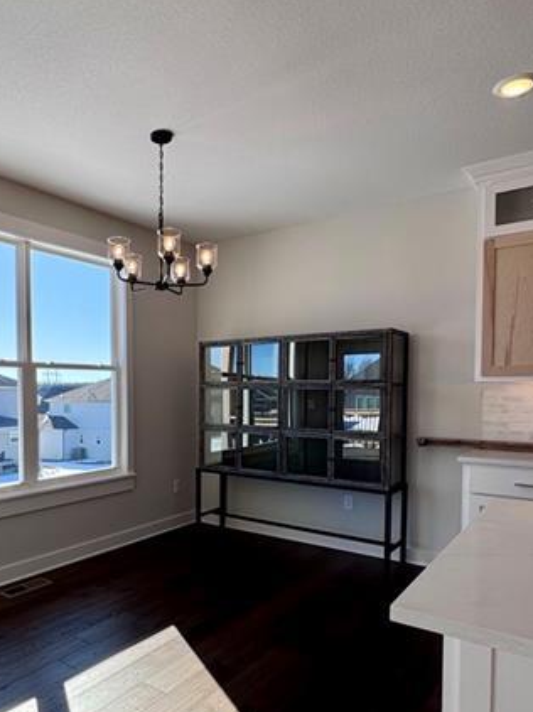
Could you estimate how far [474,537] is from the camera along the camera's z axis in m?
1.56

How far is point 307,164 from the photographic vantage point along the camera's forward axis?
11.5ft

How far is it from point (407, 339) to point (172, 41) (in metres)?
2.65

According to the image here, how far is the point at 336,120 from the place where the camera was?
2.98m

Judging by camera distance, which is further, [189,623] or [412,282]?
[412,282]

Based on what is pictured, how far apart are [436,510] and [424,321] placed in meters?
1.38

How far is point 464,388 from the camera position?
396 centimetres

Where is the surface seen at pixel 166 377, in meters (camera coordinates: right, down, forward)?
(-0.93, 0.21, 4.70)

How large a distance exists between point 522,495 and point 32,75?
3312 millimetres

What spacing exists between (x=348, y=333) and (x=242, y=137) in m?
1.53

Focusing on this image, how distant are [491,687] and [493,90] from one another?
257 cm

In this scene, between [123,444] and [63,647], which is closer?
[63,647]

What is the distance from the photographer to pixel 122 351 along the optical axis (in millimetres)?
4270

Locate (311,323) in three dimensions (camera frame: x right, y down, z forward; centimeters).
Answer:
(33, -24, 457)

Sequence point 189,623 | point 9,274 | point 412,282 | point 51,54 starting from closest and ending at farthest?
point 51,54 → point 189,623 → point 9,274 → point 412,282

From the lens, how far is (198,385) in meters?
4.65

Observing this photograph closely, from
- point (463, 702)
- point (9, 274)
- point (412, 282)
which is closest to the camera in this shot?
point (463, 702)

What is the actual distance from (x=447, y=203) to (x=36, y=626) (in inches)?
152

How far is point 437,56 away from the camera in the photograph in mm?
2454

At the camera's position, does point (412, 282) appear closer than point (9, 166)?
No

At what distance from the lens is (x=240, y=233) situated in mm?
4890

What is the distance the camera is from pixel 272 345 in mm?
4246

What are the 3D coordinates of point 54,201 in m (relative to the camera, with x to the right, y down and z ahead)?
(-1.55, -1.10, 3.77)
